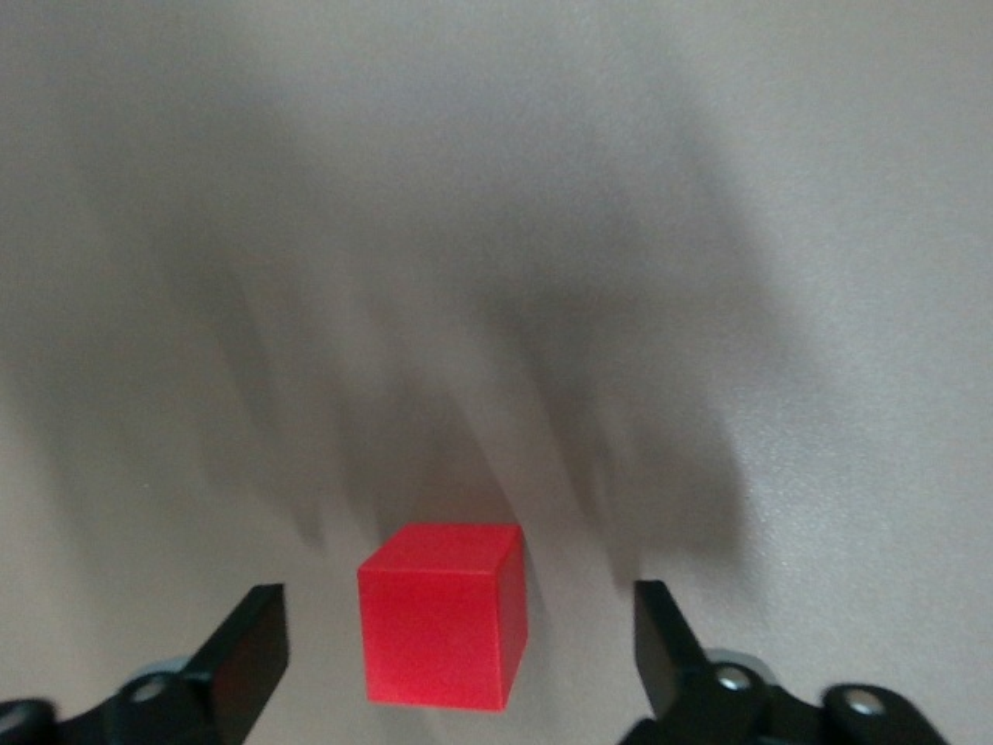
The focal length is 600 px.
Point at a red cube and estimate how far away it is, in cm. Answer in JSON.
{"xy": [442, 604], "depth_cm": 13.9}
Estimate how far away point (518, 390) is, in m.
0.166
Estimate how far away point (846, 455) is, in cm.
15.0
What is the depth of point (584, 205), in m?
0.158
